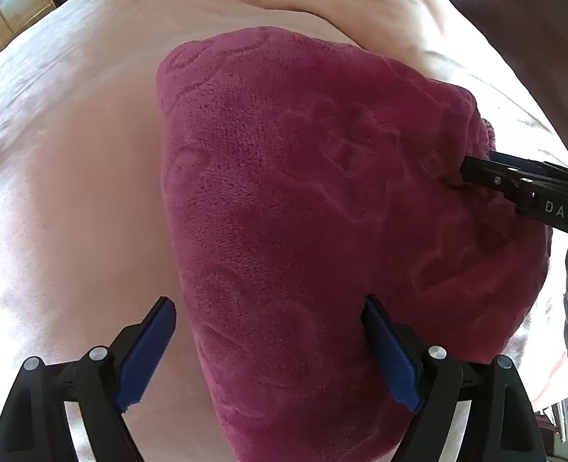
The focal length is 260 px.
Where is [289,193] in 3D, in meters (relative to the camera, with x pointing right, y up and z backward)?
(0.002, 0.014, -0.101)

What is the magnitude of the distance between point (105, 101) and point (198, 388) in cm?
28.8

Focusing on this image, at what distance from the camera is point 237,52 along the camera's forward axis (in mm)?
114

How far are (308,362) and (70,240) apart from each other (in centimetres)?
21.0

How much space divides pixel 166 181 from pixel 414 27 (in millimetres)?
350

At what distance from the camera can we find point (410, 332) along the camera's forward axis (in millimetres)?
84

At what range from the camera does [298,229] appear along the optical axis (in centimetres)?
9.9

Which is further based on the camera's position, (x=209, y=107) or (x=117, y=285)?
(x=117, y=285)

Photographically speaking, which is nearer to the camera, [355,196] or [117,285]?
[355,196]

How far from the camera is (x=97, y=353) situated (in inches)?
2.49

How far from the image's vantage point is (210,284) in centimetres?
9.2

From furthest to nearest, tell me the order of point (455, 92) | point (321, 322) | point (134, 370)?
1. point (455, 92)
2. point (321, 322)
3. point (134, 370)

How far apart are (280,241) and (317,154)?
0.042 meters

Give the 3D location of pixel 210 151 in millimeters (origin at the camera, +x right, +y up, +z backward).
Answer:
(-30, 33, -104)

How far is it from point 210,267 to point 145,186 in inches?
5.38

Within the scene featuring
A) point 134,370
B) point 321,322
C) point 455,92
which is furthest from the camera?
point 455,92

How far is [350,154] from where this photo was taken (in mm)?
119

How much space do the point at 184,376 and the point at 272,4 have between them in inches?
19.40

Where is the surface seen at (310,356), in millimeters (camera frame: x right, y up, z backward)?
(11, -46, -90)

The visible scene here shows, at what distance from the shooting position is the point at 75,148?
0.629 feet

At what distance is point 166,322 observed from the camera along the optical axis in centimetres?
10.0

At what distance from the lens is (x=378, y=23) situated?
0.798 feet

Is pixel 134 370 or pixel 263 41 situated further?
pixel 263 41
